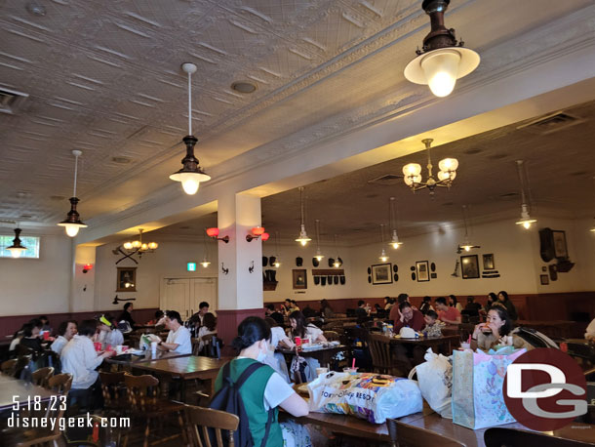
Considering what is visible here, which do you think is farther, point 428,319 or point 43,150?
point 428,319

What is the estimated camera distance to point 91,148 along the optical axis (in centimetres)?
638

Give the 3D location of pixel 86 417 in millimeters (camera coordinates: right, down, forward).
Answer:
(-2142, 1964, 4355)

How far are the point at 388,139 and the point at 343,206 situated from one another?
6.25 meters

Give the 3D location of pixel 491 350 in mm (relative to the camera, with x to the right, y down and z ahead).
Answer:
(1162, 764, 2578)

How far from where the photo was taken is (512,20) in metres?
3.61

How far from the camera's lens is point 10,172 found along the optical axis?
23.9 ft

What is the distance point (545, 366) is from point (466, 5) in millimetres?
2769

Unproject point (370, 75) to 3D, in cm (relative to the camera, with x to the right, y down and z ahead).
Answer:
(76, -155, 450)

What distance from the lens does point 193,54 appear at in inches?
159

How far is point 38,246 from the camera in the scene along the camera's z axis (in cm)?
1247

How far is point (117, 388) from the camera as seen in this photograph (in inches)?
187

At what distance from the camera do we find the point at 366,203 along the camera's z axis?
10789 mm

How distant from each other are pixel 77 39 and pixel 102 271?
1088 centimetres

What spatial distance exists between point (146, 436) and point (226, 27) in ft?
13.0

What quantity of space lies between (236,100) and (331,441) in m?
3.68

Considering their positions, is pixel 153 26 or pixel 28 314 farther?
pixel 28 314

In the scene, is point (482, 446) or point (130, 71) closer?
point (482, 446)

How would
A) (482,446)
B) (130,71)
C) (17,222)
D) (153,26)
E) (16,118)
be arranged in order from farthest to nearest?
(17,222), (16,118), (130,71), (153,26), (482,446)

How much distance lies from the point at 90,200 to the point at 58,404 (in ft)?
22.1

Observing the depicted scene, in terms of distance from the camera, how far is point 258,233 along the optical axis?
6734 mm

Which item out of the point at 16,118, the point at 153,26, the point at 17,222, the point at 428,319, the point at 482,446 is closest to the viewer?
the point at 482,446

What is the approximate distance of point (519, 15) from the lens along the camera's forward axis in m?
3.55
